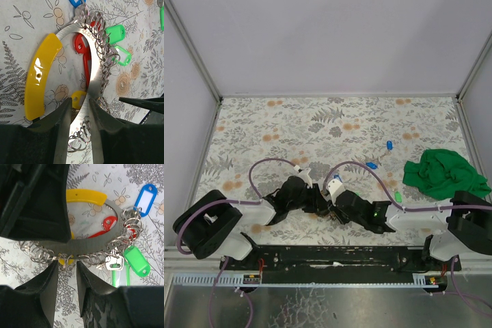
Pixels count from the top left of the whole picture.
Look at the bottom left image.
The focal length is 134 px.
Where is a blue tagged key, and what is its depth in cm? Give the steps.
Pixel: (145, 196)
Opposite edges: (140, 210), (152, 184)
Span in the image = √((152 − 140)² + (210 − 184)²) = 29 px
Real span ≈ 4.1 cm
Depth = focal length × real span / span in the image = 134 × 4.1 / 29 = 18.9 cm
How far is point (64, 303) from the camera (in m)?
0.185
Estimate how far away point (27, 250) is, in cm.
18.3
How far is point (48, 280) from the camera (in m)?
0.089
